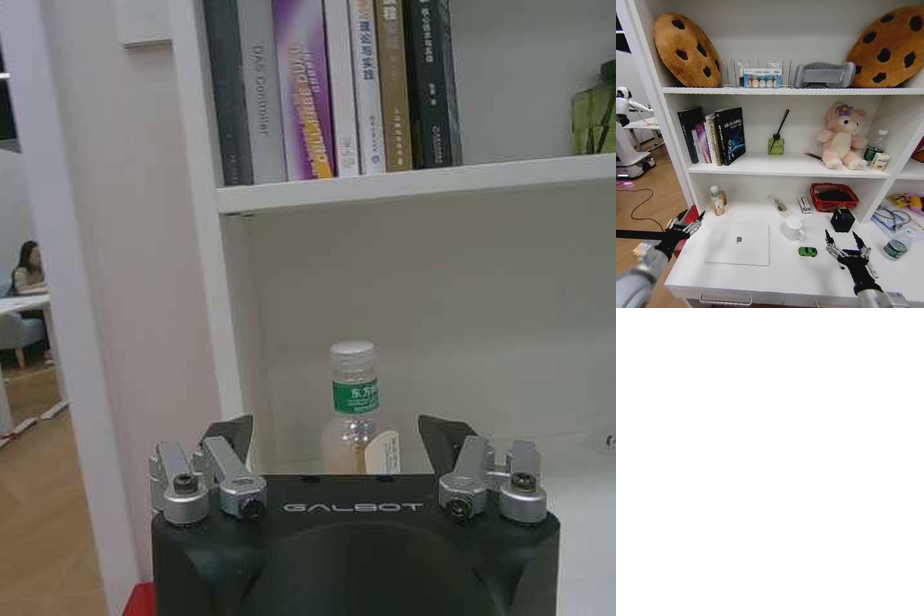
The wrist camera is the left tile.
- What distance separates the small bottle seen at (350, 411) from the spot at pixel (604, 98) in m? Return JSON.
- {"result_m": 0.46}
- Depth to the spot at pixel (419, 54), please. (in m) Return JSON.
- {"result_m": 0.42}
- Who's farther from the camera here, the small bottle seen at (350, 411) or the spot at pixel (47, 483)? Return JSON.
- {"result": "spot at pixel (47, 483)"}
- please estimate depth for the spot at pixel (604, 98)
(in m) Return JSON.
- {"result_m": 0.57}
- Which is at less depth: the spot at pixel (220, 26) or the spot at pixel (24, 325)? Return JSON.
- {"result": "spot at pixel (220, 26)"}
